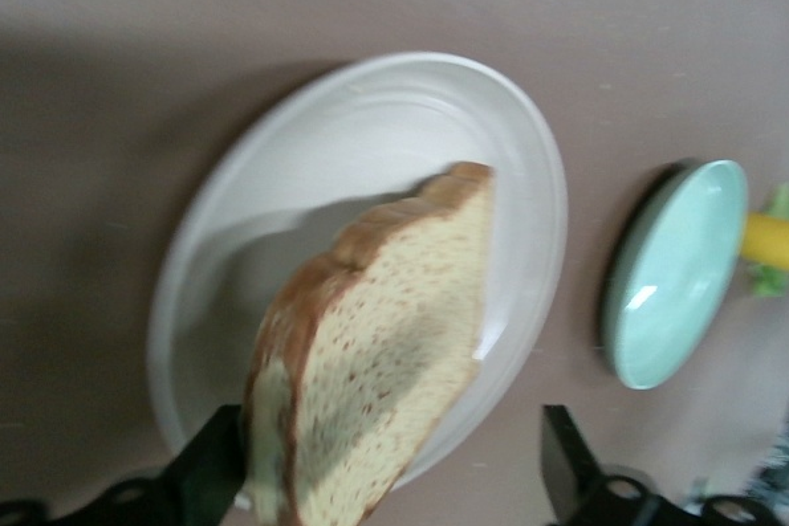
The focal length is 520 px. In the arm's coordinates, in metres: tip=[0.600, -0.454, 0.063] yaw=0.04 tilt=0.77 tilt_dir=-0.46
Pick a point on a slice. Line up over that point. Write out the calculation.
Slice: at (364, 359)
Going straight down, the gripper lands at: (378, 400)
Error right in the picture ~ -0.004 m
Error up in the picture ~ 0.020 m
Picture right, in the arm's axes = (cos(yaw), sin(yaw)) = (cos(0.04), sin(0.04)) = (0.999, 0.040)
Picture up, in the arm's axes = (-sin(yaw), cos(yaw)) = (-0.040, 0.999)
Move = error right * picture right + error up * picture up = -0.004 * (0.999, 0.040) + 0.020 * (-0.040, 0.999) = (-0.005, 0.020) m
Target = tip + move = (0.600, -0.454) + (-0.005, 0.020) = (0.595, -0.434) m
Distance to move = sqrt((-0.005)**2 + 0.020**2) = 0.021 m
Lined up before the move (within 0.02 m)? 0.021 >= 0.02, so no
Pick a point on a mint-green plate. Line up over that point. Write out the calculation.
Mint-green plate: at (672, 269)
Going straight down, the gripper lands at: (378, 400)
Error right in the picture ~ 0.350 m
Error up in the picture ~ -0.106 m (measured in the arm's xy plane; from this camera angle, the point appears above the landing spot)
Picture right, in the arm's axes = (cos(yaw), sin(yaw)) = (cos(0.04), sin(0.04)) = (0.999, 0.040)
Picture up, in the arm's axes = (-sin(yaw), cos(yaw)) = (-0.040, 0.999)
Move = error right * picture right + error up * picture up = 0.350 * (0.999, 0.040) + (-0.106) * (-0.040, 0.999) = (0.354, -0.092) m
Target = tip + move = (0.600, -0.454) + (0.354, -0.092) = (0.954, -0.546) m
Distance to move = sqrt(0.354**2 + (-0.092)**2) = 0.366 m
Lined up before the move (within 0.02 m)? 0.366 >= 0.02, so no
